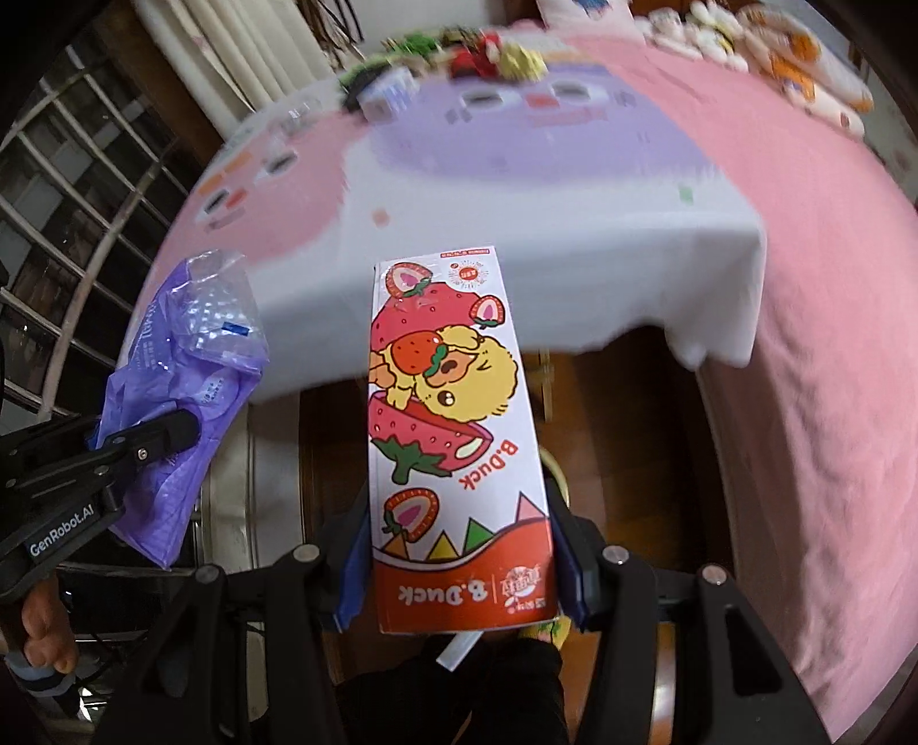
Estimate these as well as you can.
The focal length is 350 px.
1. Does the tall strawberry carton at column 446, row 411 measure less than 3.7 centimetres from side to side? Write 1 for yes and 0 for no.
0
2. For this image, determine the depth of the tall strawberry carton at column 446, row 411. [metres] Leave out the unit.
0.105
